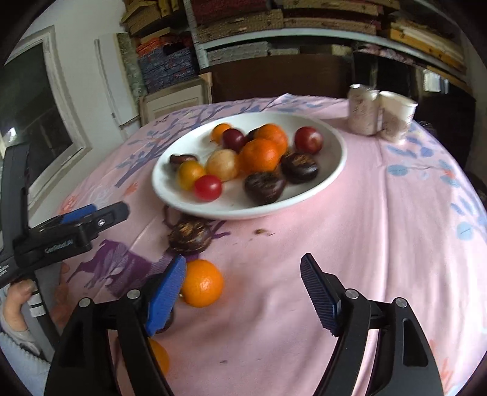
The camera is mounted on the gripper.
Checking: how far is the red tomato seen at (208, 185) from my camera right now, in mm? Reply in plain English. The distance from the camera to the red tomato seen at (208, 185) is 190 millimeters.
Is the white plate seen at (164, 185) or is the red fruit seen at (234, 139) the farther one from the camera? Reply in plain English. Ranking the white plate seen at (164, 185) and the red fruit seen at (234, 139) by depth, the farther comes out as the red fruit.
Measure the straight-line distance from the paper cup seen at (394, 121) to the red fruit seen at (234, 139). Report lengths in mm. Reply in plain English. In the real scene, the paper cup seen at (394, 121) and the red fruit seen at (234, 139) are separated by 278 millimeters, point to point.
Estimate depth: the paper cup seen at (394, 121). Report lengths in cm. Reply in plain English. Looking through the camera, the paper cup seen at (394, 121) is about 21.7 centimeters away.
